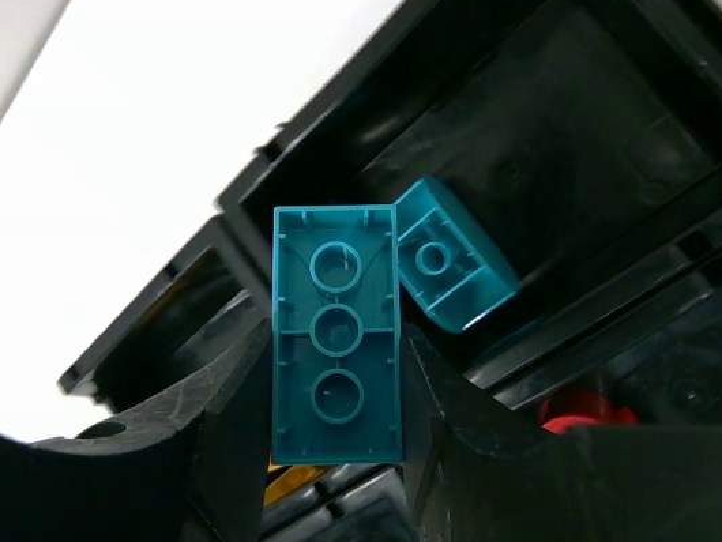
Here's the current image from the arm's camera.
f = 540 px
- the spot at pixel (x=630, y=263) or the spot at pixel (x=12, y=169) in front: the spot at pixel (x=630, y=263)
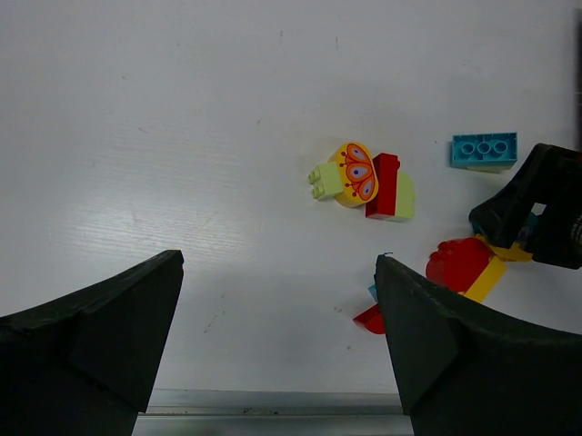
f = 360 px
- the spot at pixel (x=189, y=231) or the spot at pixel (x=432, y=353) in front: the spot at pixel (x=432, y=353)
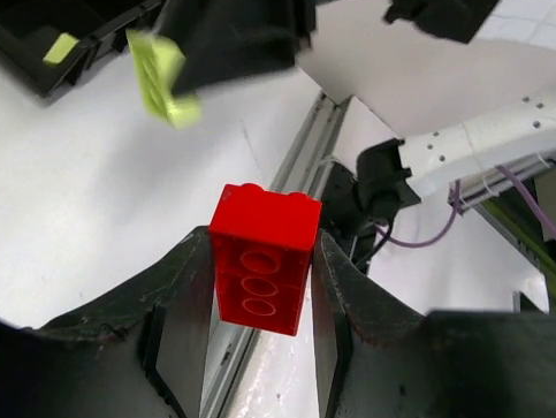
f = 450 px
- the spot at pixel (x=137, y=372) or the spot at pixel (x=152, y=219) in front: the spot at pixel (x=137, y=372)
